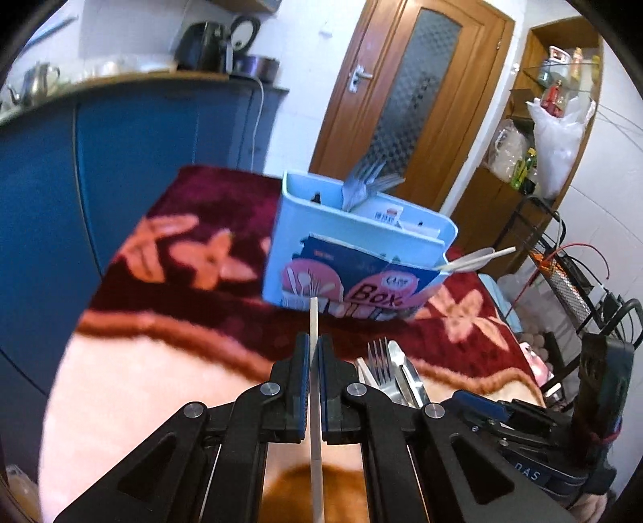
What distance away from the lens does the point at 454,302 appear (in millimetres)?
350

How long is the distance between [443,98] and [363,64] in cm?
48.9

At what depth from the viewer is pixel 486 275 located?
56.4cm

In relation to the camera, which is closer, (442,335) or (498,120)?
(442,335)

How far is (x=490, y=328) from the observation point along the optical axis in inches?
12.03

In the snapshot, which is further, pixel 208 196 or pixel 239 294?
pixel 208 196

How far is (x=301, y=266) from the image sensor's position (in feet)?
0.639

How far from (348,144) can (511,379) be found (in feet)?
4.576

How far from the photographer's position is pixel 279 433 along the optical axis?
6.6 centimetres

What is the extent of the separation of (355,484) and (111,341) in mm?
222

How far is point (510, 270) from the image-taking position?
0.639 metres

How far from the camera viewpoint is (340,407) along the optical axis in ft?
0.242

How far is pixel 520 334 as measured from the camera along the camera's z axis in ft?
1.402

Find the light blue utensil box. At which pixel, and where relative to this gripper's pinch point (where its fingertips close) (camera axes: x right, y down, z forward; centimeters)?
(316, 225), offset (0.1, -7.1, 4.9)

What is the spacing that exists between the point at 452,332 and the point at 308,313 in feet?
0.614

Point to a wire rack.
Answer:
[562,281]

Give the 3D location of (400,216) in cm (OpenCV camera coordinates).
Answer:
(9.0, -6.2, 24.9)

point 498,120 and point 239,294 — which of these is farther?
point 498,120

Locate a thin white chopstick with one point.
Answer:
(313, 318)

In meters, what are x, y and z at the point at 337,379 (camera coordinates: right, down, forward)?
(0.008, 0.039, 0.087)
